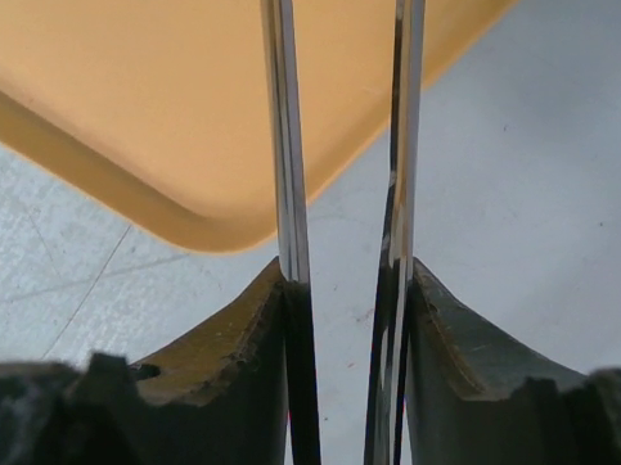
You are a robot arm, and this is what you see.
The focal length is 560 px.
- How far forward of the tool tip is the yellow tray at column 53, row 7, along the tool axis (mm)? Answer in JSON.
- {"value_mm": 78}
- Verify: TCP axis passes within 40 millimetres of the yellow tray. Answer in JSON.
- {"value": false}
